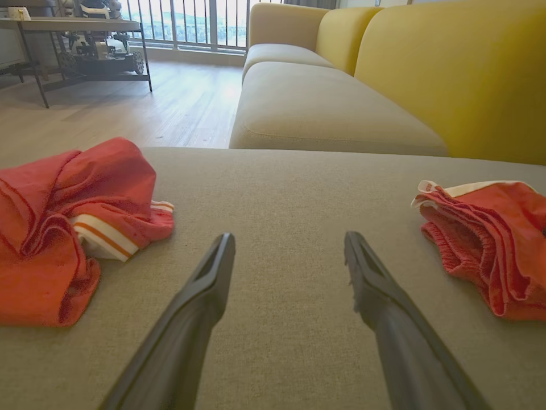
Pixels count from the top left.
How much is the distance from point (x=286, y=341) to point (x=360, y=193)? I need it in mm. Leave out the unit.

212

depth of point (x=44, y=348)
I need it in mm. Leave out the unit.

184

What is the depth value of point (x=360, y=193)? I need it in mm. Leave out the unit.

348

